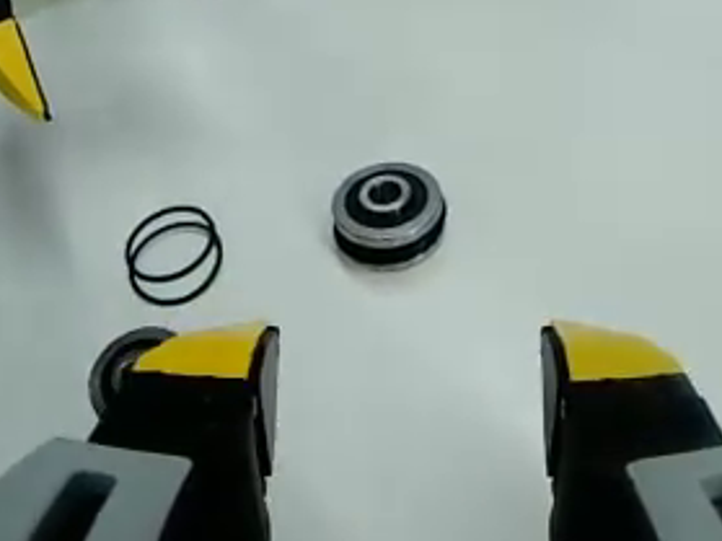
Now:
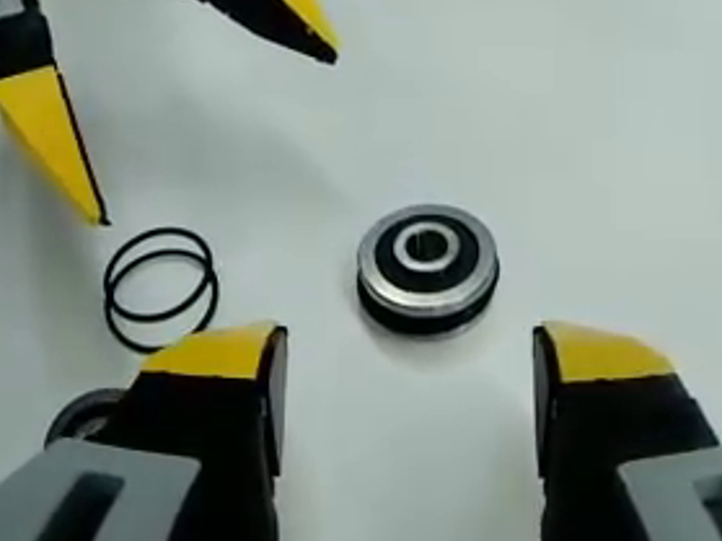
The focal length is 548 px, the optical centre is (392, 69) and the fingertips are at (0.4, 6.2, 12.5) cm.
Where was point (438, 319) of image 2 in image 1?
[398, 249]
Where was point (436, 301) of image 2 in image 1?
[394, 234]
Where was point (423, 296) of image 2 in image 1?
[384, 231]
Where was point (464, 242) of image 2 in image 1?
[415, 188]
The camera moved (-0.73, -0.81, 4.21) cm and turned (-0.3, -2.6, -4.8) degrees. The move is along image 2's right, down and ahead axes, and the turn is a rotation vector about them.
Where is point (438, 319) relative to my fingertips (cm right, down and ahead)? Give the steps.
Match in image 1: (398, 249)
Lens distortion: too large to triangulate
Depth ~ 14.1 cm
Right of the camera ~ 1.3 cm
Down from the camera ~ 7.0 cm
Offset = (right, down, depth) - fingertips = (1.3, 7.0, 14.1) - (0.4, 6.2, 12.5) = (0.9, 0.8, 1.6) cm
If I closed now, would that point be between the fingertips? no
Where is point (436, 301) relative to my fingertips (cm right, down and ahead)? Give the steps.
Match in image 1: (394, 234)
Lens distortion: too large to triangulate
Depth ~ 14.1 cm
Right of the camera ~ 1.2 cm
Down from the camera ~ 6.4 cm
Offset = (right, down, depth) - fingertips = (1.2, 6.4, 14.1) - (0.4, 6.2, 12.5) = (0.8, 0.2, 1.6) cm
If I closed now, would that point be between the fingertips? no
